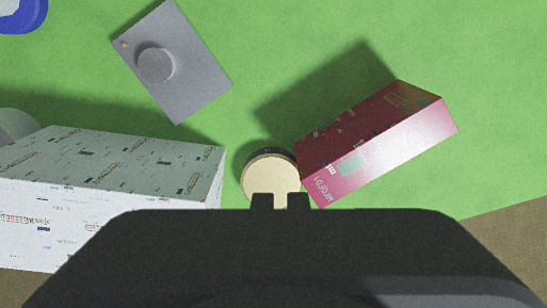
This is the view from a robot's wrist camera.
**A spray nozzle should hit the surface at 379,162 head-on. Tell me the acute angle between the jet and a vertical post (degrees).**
0

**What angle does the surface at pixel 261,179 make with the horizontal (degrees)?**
0

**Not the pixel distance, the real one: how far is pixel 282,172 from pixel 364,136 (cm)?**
13.4

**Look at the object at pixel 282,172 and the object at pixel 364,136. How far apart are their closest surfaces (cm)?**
0.7

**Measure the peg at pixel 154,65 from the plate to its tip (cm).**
1.6

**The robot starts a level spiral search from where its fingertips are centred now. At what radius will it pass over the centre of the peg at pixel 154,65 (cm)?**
14.8

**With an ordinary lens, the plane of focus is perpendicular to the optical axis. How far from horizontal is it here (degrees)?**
21

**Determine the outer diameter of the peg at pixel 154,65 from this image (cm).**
4.2

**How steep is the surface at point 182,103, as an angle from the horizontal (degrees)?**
0

